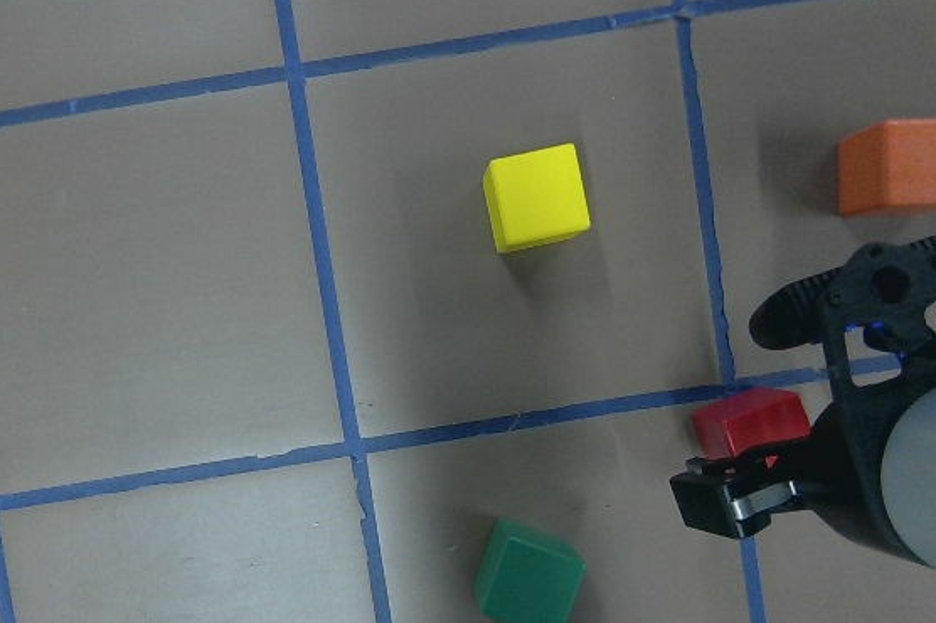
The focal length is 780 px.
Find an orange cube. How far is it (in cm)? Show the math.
Pixel: (888, 162)
Edge pixels: (888, 120), (888, 214)
Size in pixels = 214 − 120 = 94 px
Real size ≈ 5.3 cm
Distance = focal length × real size ÷ size in pixels = 780 × 5.3 ÷ 94 = 44.0 cm
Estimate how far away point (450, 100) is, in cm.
48.7
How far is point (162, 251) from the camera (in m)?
0.491
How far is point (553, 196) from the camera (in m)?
0.443
